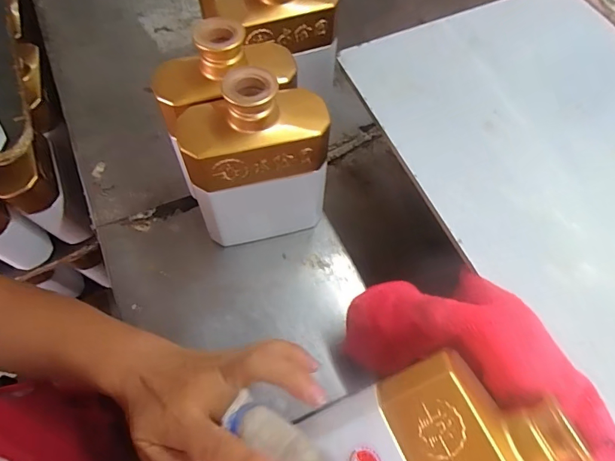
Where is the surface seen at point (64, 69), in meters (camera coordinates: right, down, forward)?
(-0.297, -0.196, 0.518)

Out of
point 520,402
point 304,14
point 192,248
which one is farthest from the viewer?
point 192,248

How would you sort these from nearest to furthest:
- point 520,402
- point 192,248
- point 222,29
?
point 520,402, point 222,29, point 192,248

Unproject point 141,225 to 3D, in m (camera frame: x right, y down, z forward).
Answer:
(-0.165, -0.005, 0.421)

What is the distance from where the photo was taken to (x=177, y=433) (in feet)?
0.77

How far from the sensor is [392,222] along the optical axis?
1.442ft

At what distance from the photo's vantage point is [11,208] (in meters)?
0.50

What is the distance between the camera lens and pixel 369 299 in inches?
12.39

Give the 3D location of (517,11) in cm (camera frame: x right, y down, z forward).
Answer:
(19.1, -19.8, 38.5)

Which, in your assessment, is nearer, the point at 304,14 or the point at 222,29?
the point at 222,29

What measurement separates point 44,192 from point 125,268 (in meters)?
0.18

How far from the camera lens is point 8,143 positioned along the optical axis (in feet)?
1.41

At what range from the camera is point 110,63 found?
518mm

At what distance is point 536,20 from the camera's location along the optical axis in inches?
15.36

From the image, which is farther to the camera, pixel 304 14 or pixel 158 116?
pixel 158 116

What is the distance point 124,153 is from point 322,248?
24.2cm

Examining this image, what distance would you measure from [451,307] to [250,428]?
13.3 centimetres

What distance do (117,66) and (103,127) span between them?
88mm

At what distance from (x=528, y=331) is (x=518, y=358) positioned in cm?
1.5

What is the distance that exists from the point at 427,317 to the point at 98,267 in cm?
56.8

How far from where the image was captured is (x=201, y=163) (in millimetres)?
301

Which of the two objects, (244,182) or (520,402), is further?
(244,182)

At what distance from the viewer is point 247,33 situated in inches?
14.57
